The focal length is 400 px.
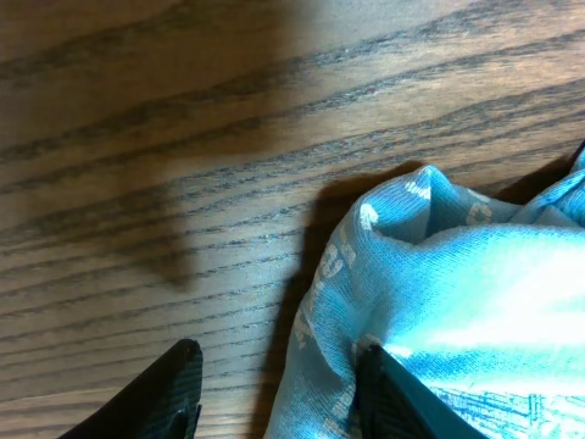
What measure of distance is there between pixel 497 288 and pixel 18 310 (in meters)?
0.122

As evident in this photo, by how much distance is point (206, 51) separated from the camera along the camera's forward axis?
0.080 meters

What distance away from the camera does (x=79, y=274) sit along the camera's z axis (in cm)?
10.2

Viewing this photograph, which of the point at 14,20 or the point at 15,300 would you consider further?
the point at 15,300

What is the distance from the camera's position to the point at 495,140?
9.5 centimetres

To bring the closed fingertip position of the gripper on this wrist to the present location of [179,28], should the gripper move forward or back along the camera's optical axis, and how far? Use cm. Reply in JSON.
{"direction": "back", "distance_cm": 1.8}

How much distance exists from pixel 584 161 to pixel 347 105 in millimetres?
61

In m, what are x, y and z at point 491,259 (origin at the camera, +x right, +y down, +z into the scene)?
(0.043, 0.009, 0.087)

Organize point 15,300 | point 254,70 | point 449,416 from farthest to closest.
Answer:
1. point 15,300
2. point 254,70
3. point 449,416

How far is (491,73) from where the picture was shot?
8.7cm

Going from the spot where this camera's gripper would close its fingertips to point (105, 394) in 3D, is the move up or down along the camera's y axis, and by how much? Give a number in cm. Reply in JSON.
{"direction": "down", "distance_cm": 2.2}

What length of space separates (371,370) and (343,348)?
0.043ft

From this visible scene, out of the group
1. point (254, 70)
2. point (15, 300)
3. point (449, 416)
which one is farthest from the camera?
point (15, 300)

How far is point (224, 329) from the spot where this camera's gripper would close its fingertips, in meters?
0.026

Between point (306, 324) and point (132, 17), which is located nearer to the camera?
point (132, 17)

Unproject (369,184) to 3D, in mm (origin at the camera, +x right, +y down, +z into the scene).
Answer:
(19, -8, 97)

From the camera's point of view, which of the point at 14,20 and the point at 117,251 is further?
the point at 117,251

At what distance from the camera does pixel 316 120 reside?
88 millimetres

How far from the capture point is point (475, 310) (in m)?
0.092

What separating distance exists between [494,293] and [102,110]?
95 mm

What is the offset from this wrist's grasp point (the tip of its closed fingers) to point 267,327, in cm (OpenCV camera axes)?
(-0.4, -0.2, 2.1)

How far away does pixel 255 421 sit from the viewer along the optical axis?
0.448 ft

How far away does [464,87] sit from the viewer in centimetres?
8.8

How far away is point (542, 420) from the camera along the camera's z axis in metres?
0.107

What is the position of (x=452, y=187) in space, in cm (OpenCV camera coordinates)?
(3.9, -0.8, 9.7)

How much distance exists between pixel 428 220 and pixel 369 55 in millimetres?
41

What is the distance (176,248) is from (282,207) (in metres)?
0.029
